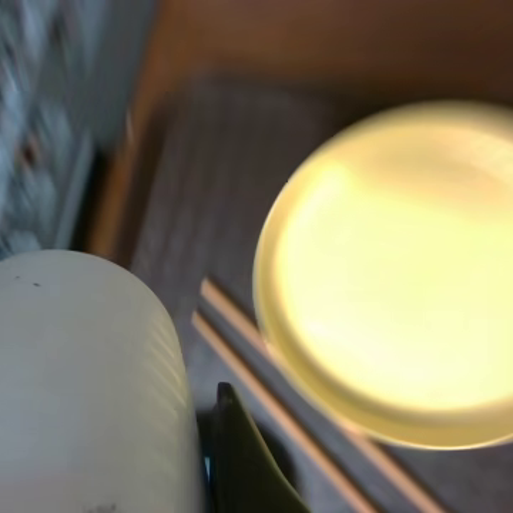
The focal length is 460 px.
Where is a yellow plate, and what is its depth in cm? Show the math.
Position in the image: (451, 262)
Edge pixels: (450, 103), (450, 448)
Apparent size = 448 - 103 = 345 px
Physical size ~ 20.0 cm
Distance = focal length * physical size / apparent size = 460 * 20.0 / 345 = 26.7 cm
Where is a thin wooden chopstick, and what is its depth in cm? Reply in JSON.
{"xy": [411, 489], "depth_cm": 27.4}
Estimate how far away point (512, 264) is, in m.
0.262
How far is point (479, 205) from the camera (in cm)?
26.8
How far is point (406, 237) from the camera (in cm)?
28.1
